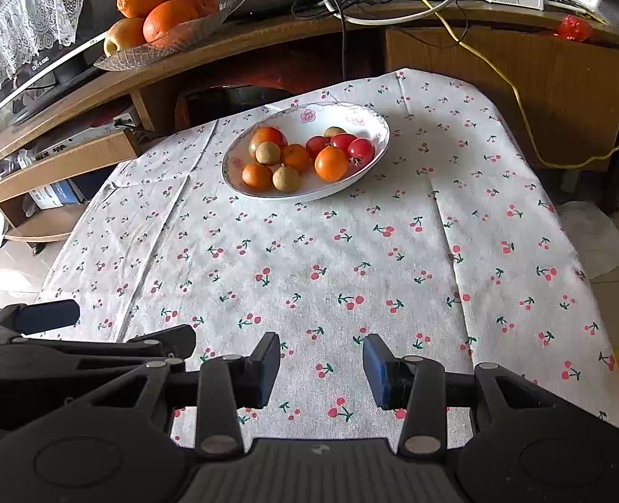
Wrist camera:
From the viewpoint of this photo, the spot at <378, 87> is 43.6 centimeters away.
The distance from the spot at <378, 87> to the spot at <603, 218> is 56.4 centimeters.
The range from the camera to the spot at <311, 379> is 22.4 centimeters.
The z-distance from the camera to the spot at <165, 305> is 29.6 centimeters.
The distance from the camera to the spot at <57, 268> is 37.2 centimeters.
